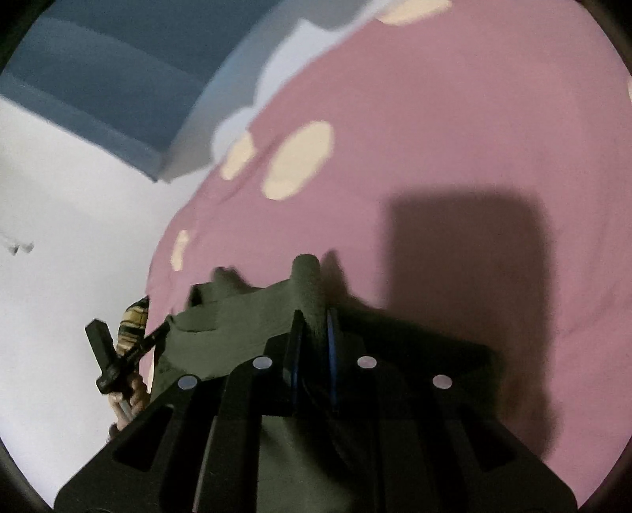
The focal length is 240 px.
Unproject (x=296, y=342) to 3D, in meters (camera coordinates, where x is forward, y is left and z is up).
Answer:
(0.090, 0.008, -0.034)

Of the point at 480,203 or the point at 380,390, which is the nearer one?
the point at 380,390

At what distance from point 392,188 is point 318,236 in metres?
0.054

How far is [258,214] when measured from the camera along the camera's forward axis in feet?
0.742

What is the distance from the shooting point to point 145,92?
36.8 cm

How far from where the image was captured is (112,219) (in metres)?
0.905

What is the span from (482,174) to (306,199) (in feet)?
0.393

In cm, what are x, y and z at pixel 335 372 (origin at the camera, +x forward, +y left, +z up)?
(7.2, -0.6, -3.8)

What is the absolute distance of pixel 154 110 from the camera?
415mm

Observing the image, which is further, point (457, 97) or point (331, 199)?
point (331, 199)

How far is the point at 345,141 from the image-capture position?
0.162 meters

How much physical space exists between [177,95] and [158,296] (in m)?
0.497

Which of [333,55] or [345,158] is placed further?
[333,55]

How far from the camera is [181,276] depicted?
38.8 cm

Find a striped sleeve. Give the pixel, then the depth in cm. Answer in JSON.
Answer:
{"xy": [134, 328], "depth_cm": 65.2}

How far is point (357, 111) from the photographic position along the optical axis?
0.163 meters

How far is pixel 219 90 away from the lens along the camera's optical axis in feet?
1.598

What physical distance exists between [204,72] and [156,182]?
54.4 centimetres
